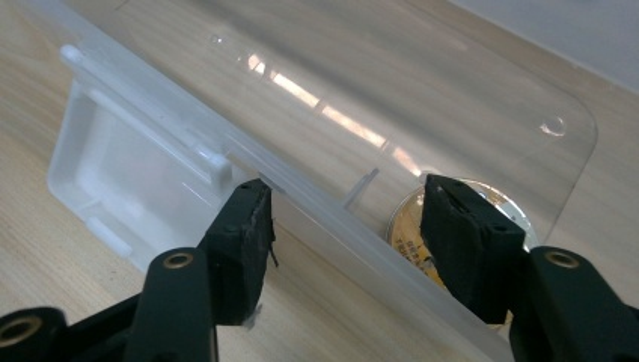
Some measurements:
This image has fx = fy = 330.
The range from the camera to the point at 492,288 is 7.2 centimetres.
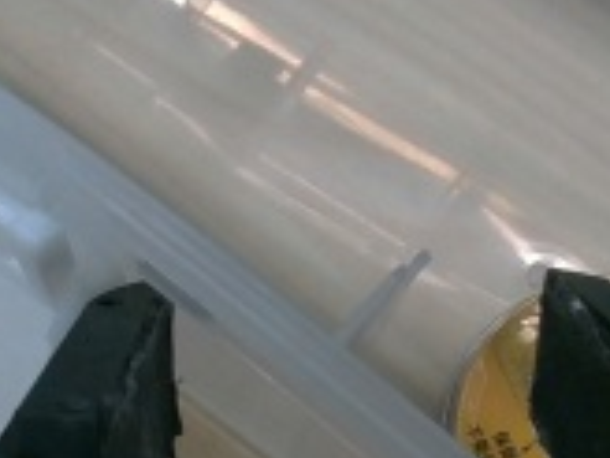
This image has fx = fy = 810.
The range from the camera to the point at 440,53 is 21.1 centimetres.
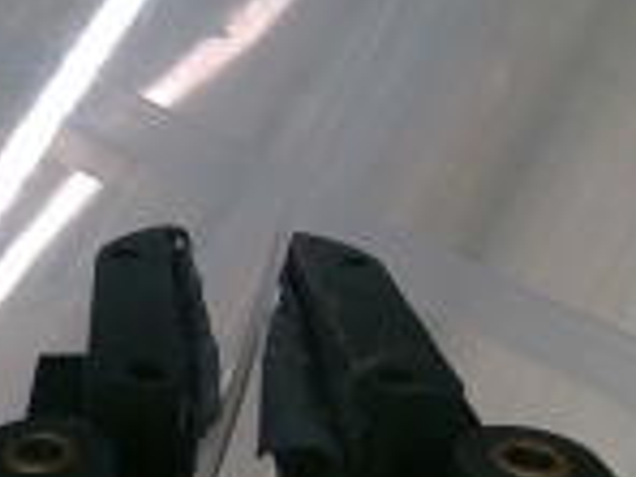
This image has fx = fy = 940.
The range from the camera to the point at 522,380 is 28.3 centimetres.
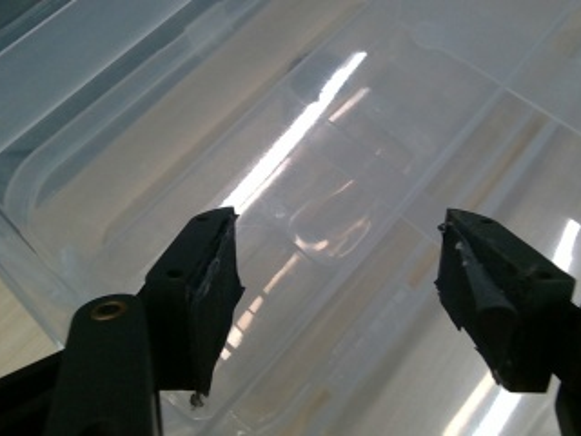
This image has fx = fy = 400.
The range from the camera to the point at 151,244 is 27.5 centimetres.
